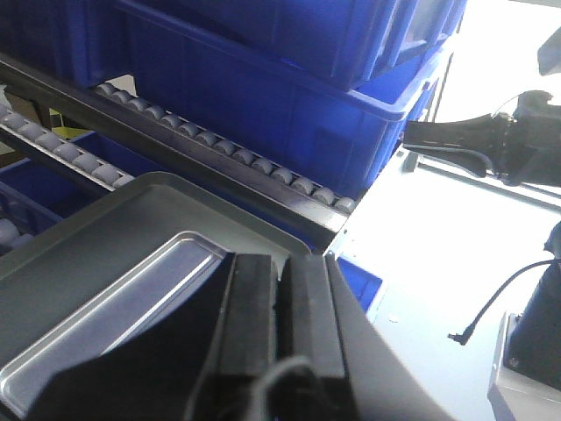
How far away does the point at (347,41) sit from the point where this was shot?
The depth is 20.0in.
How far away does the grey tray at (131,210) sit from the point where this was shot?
The depth is 19.7in.
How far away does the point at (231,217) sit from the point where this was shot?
The depth is 20.5in.
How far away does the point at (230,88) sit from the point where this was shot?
The depth is 25.1in.
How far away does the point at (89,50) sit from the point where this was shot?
The depth is 26.8in.
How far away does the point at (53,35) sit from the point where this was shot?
The depth is 26.2in.
